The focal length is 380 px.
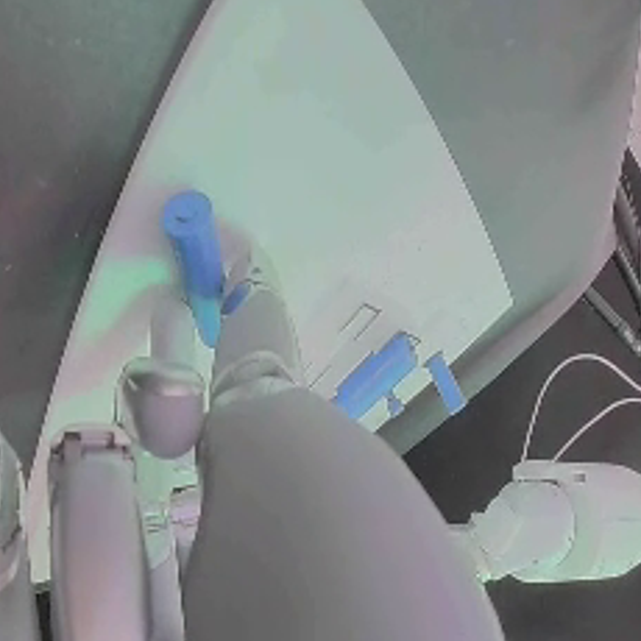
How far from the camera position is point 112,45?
0.234 feet

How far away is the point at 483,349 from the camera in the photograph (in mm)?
468

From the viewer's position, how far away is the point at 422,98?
0.13m

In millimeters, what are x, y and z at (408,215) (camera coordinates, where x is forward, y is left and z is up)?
(172, -40, 38)

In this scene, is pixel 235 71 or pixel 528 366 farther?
pixel 528 366

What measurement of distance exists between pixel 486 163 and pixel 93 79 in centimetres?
17.1

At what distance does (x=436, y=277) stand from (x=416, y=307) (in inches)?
0.88

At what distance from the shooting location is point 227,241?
0.13m

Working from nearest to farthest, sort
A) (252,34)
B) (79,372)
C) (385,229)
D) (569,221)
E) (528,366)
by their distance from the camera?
1. (252,34)
2. (79,372)
3. (385,229)
4. (569,221)
5. (528,366)

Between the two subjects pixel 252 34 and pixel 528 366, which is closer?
pixel 252 34

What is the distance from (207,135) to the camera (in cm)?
9.7

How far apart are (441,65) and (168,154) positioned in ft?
0.32

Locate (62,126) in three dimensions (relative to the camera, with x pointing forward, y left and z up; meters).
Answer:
(0.075, 0.059, 0.041)

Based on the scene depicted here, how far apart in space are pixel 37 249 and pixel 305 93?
0.09 metres

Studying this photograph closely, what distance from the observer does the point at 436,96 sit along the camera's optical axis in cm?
13.3

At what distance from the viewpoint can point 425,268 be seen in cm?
21.3

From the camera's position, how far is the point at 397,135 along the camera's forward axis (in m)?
0.14
